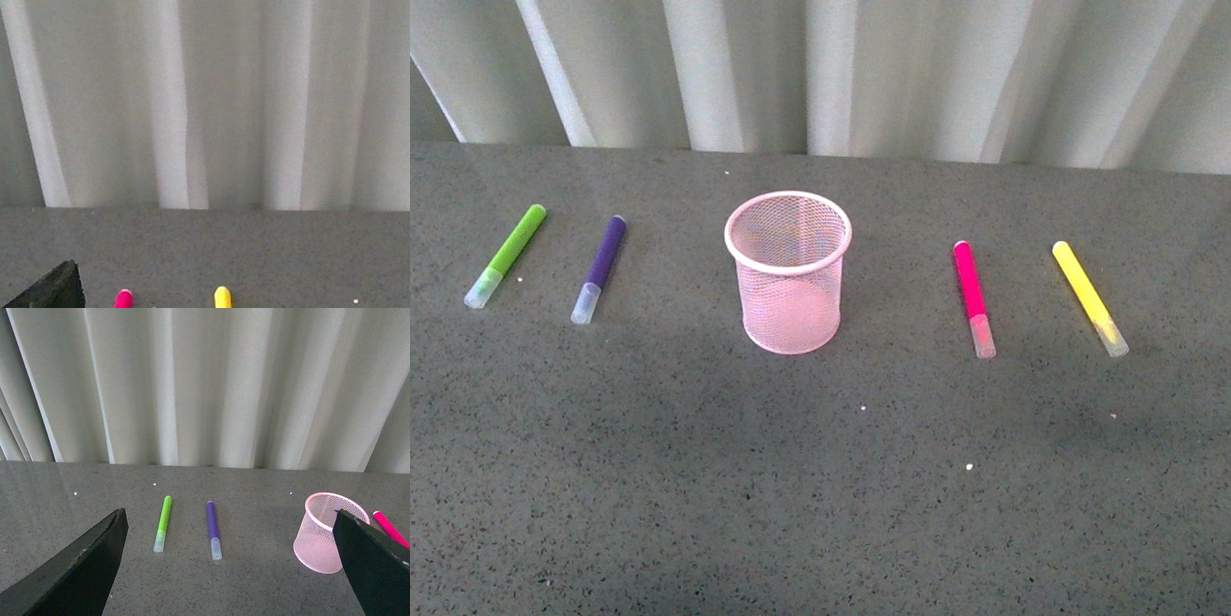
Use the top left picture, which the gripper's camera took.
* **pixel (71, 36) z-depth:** 57 cm.
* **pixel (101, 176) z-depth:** 67 cm.
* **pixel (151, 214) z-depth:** 65 cm.
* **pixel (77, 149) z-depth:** 64 cm.
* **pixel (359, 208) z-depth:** 67 cm.
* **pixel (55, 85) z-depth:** 58 cm.
